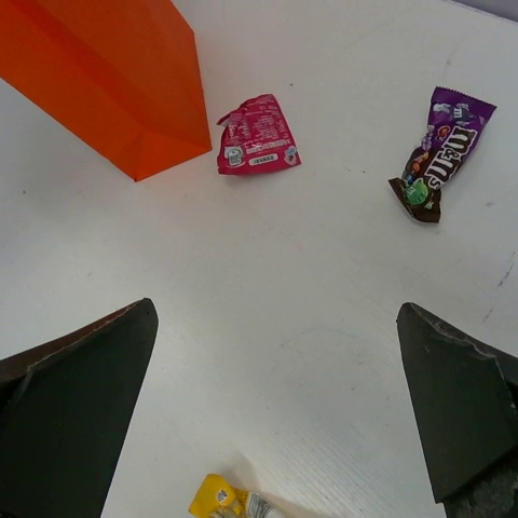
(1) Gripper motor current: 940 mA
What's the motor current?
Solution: 940 mA
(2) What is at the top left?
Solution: It is a bright orange object with flat, angled sides, partly out of view.
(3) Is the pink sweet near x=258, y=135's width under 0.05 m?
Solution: no
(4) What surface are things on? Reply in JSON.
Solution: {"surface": "flat, white, slightly scuffed"}
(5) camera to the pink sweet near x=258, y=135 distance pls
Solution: 0.474 m
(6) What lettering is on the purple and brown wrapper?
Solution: White "m&m's" lettering
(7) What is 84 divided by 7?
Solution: 84 divided by 7 is 12.
